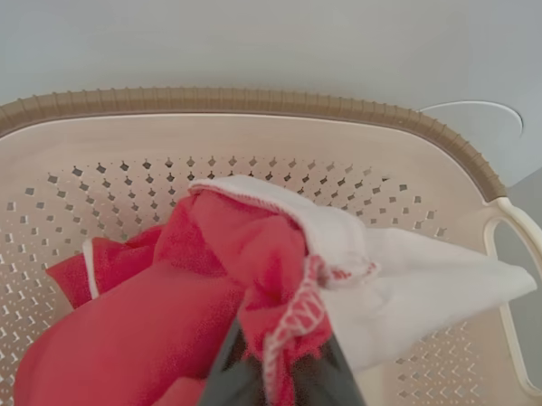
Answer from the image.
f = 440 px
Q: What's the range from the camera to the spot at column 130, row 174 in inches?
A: The depth is 11.8 inches.
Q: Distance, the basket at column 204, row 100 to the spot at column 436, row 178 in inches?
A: About 5.8 inches.
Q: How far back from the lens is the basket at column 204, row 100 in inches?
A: Estimated at 10.8 inches.
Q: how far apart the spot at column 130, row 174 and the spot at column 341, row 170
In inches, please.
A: Estimated: 5.5 inches.
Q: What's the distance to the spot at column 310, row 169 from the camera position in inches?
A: Looks like 11.8 inches.
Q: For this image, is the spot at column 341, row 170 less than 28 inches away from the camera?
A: Yes
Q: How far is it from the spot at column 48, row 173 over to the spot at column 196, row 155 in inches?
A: Around 3.6 inches, point to point.
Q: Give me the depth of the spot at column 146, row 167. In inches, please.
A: Roughly 11.7 inches.
